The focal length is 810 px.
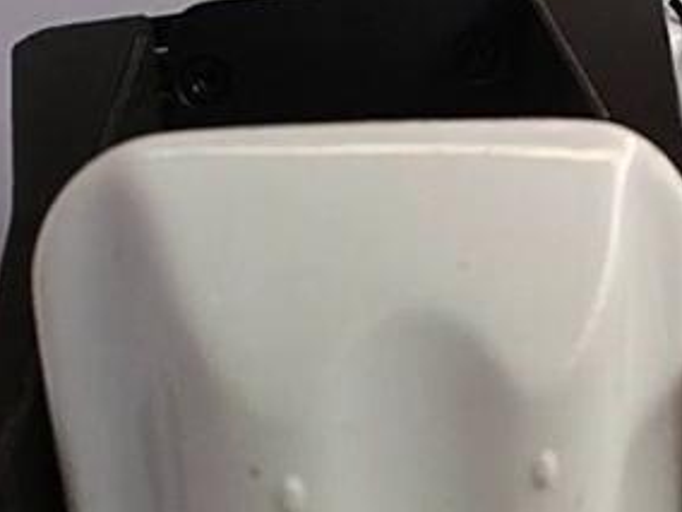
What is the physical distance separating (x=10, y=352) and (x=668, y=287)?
0.164ft

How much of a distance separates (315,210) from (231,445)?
0.052 feet

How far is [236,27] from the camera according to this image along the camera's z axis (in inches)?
4.53

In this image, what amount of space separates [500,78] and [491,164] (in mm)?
70

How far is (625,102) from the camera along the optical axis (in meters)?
0.088

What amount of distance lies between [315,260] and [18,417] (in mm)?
26

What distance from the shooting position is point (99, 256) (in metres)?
0.051

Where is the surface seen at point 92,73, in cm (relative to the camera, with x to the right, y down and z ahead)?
(-3.2, -2.4, 9.9)

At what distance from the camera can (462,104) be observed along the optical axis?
11.8 cm

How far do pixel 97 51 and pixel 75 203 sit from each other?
5.8 centimetres

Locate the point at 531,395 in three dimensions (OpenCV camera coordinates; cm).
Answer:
(1.2, 0.9, 5.0)

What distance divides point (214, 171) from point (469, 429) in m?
0.023

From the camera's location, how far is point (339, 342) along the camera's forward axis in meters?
0.050

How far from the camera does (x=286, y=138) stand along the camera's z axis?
0.169 feet

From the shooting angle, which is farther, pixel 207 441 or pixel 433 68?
pixel 433 68

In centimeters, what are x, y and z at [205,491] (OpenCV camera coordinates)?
(-0.9, 1.5, 5.1)

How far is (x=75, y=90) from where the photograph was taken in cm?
9.7

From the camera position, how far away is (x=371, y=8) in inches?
4.50

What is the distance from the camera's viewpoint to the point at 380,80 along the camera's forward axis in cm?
11.8

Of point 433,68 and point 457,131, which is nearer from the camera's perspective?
point 457,131
